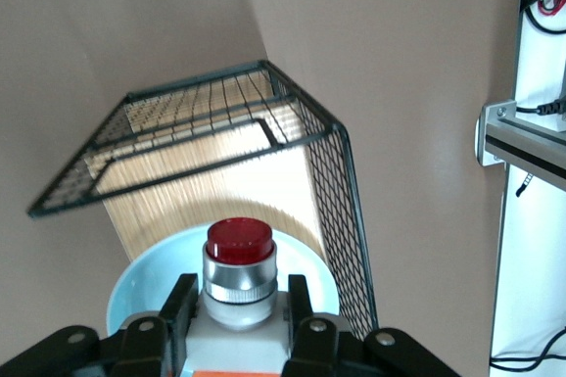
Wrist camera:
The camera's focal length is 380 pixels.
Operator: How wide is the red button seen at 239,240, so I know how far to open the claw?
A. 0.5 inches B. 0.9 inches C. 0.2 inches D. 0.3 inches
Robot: B
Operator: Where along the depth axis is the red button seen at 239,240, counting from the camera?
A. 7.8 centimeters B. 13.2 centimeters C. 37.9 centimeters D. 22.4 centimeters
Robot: B
